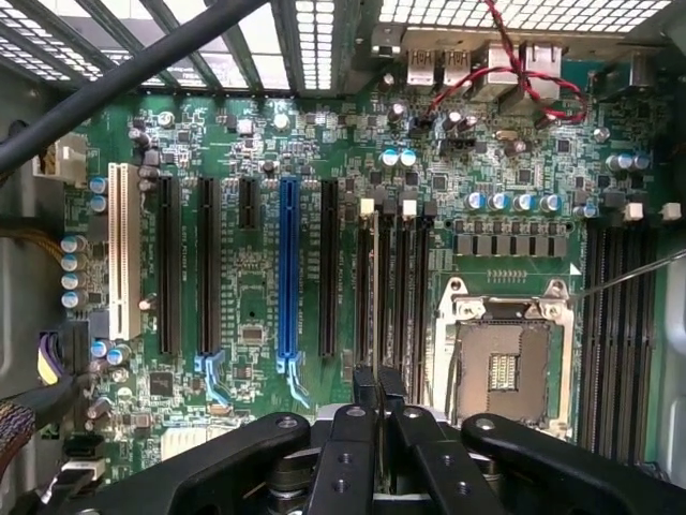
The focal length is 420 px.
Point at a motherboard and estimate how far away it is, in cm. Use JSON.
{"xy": [261, 247], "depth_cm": 22.1}
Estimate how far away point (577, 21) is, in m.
0.176
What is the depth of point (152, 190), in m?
0.212
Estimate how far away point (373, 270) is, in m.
0.215
